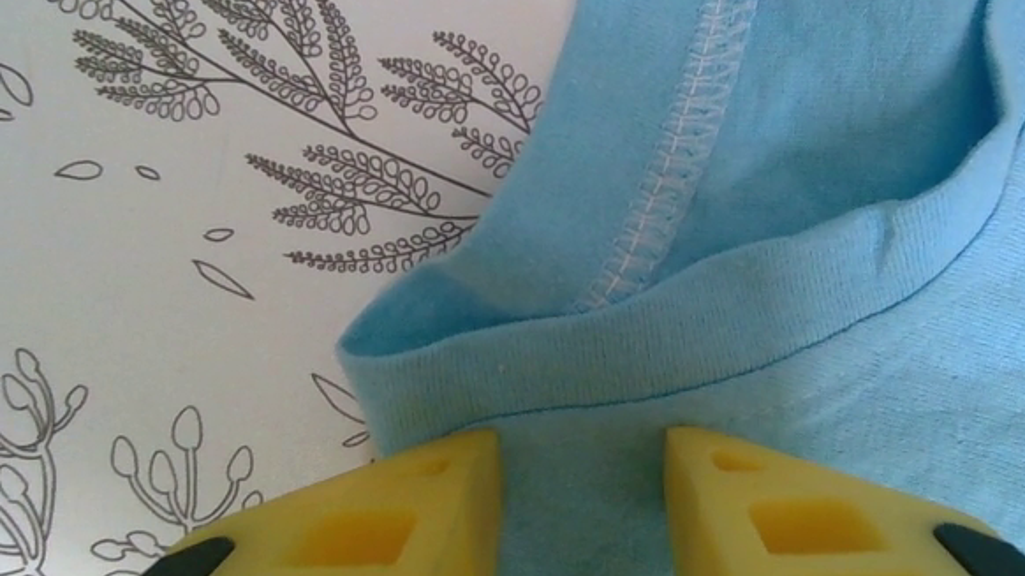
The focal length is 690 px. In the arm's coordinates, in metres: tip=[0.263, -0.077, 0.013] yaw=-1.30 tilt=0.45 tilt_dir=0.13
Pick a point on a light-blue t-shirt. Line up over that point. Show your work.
Light-blue t-shirt: at (807, 215)
Spot straight below the gripper: (582, 458)
Gap right in the picture ~ 0.032 m
Gap up in the picture ~ 0.033 m
Picture right, in the arm's axes = (cos(yaw), sin(yaw)) = (cos(-1.30), sin(-1.30)) = (0.267, -0.964)
Picture up, in the arm's axes = (-sin(yaw), cos(yaw)) = (0.964, 0.267)
Move = gap right * picture right + gap up * picture up = 0.032 * (0.267, -0.964) + 0.033 * (0.964, 0.267) = (0.040, -0.022) m
Target = tip + move = (0.263, -0.077) + (0.040, -0.022) = (0.303, -0.099) m
Length of the move = sqrt(0.040**2 + (-0.022)**2) = 0.046 m
Lined up before the move (within 0.02 m)? 0.046 >= 0.02, so no
